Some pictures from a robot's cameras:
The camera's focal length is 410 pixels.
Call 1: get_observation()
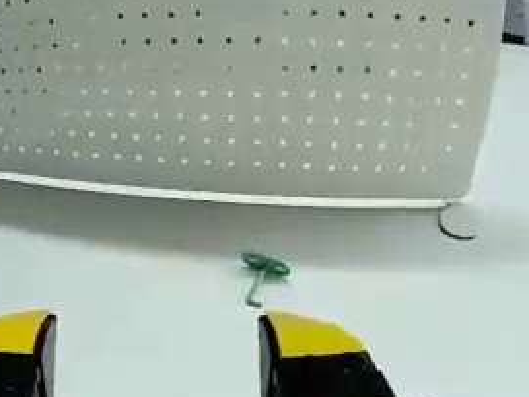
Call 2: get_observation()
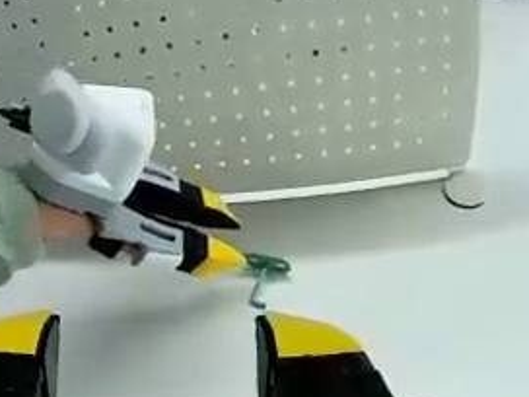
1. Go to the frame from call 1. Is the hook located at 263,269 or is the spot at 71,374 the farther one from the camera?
The hook located at 263,269.
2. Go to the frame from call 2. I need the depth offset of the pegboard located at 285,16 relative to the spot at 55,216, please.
3.8 inches.
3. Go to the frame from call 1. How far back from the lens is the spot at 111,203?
17.4 inches.
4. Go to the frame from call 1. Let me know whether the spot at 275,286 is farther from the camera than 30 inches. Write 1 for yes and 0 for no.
0
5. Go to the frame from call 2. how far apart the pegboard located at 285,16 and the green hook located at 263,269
8.5 inches.
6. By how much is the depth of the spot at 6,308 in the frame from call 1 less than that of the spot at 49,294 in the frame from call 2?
1.9 inches.
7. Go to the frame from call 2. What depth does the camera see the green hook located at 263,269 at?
14.1 inches.
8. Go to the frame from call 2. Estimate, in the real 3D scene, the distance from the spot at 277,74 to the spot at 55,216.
9.0 inches.
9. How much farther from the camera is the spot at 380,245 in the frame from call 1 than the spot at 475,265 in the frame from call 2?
2.8 inches.
